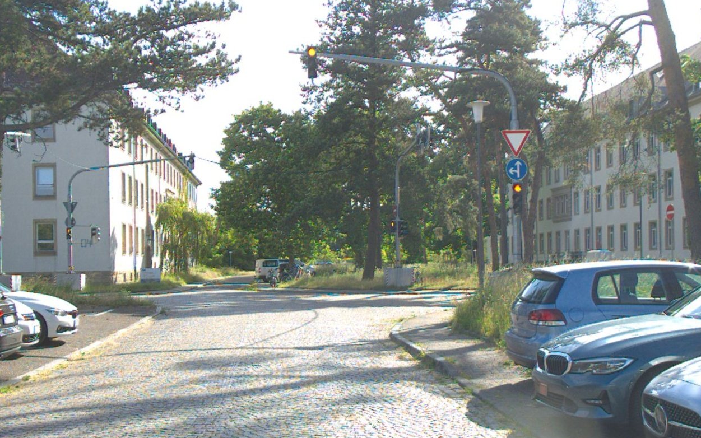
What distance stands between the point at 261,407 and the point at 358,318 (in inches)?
624

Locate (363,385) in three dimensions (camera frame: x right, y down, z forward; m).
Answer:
(0.17, 2.01, 11.44)

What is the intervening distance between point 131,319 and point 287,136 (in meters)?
43.0

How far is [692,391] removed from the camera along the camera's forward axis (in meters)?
5.92

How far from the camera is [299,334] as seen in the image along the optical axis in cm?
1963

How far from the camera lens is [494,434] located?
28.1 ft

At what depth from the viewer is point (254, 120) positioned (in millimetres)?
68718

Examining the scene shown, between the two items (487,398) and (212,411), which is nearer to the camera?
(212,411)

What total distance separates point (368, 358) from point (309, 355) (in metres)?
1.04

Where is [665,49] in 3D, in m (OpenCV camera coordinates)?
(9.87, -5.07, 29.38)

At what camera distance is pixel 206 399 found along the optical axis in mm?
10297

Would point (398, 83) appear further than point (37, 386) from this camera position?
Yes

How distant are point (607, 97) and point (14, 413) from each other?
84.4 ft

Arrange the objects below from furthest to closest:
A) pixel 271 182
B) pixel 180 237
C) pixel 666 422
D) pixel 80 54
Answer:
1. pixel 180 237
2. pixel 271 182
3. pixel 80 54
4. pixel 666 422

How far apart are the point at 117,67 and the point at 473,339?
14.6 m

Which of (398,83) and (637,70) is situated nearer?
(637,70)

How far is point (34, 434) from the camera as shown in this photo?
832 centimetres

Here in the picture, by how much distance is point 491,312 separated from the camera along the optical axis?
55.1 ft

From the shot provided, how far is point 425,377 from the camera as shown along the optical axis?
501 inches

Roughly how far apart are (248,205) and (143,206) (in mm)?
8955

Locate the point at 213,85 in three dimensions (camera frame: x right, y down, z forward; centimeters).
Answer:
(-519, -480, 3424)

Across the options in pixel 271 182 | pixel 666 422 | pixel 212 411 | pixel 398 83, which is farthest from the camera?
pixel 271 182

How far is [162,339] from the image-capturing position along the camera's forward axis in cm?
1893
